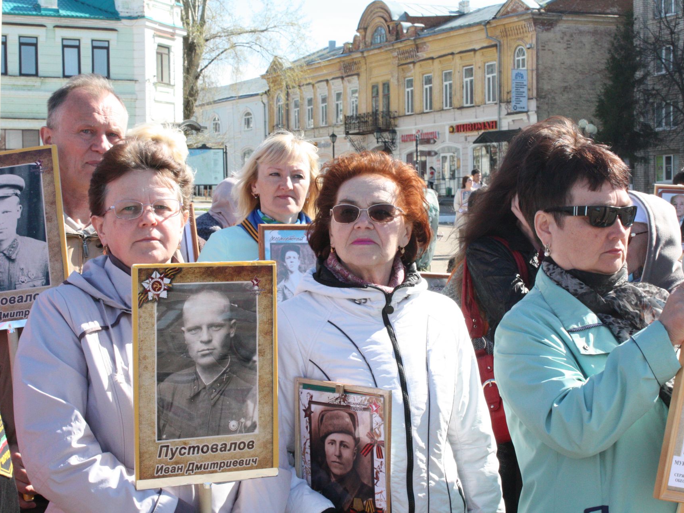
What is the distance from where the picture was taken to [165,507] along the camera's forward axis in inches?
84.6

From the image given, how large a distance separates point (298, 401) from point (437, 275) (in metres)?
2.20

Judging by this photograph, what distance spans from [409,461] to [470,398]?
1.20 ft

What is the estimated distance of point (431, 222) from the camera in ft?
18.6

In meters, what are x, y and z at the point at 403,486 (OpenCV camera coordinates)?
(0.20, 0.74, 2.41)

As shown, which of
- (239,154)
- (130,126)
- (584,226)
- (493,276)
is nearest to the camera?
(584,226)

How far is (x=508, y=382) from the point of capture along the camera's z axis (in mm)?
2306

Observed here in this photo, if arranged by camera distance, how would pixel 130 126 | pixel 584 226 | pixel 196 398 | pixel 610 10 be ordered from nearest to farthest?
pixel 196 398, pixel 584 226, pixel 130 126, pixel 610 10

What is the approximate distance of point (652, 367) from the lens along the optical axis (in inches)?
79.5

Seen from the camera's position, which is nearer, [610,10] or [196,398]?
[196,398]

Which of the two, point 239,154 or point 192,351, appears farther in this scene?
point 239,154

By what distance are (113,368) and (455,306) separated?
1250 mm

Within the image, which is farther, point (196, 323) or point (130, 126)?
point (130, 126)

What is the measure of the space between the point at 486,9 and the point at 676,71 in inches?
494

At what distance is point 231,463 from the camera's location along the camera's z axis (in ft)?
6.58

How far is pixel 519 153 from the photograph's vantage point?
3.20 m

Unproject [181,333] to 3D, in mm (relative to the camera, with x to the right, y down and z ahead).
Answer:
(-433, 208, 2014)

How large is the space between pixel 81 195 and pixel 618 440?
2.67 m

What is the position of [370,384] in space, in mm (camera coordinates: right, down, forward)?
(93, 418, 2443)

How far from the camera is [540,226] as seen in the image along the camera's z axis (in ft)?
8.22

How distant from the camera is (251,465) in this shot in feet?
6.63

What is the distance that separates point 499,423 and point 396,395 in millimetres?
1076

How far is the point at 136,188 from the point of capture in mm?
2557
